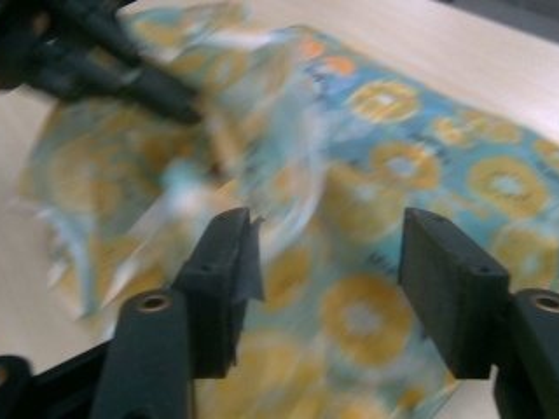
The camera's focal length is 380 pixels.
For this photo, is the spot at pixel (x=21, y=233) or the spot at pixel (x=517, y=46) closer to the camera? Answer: spot at pixel (x=21, y=233)
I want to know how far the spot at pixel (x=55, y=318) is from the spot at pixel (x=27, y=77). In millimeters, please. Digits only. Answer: 175
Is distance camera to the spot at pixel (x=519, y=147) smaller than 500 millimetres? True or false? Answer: True.
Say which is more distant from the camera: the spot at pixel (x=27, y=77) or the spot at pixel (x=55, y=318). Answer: spot at pixel (x=55, y=318)
